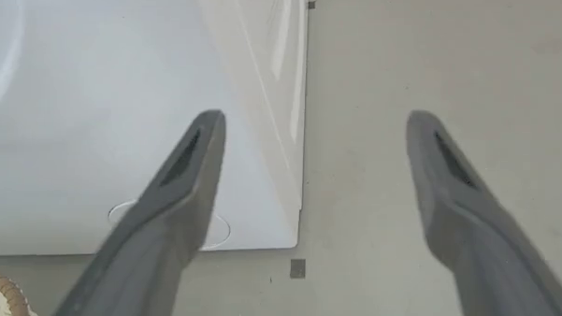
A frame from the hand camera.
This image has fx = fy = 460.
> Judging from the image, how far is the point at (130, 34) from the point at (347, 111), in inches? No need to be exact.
approx 15 in
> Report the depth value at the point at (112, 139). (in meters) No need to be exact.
The camera is 0.34 m from the point at (112, 139).
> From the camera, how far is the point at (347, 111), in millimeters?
It's about 602 mm away.
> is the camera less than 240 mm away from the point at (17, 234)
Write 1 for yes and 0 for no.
0
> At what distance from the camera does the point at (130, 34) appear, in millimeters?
That's 251 mm.
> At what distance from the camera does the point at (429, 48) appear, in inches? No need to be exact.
25 in.
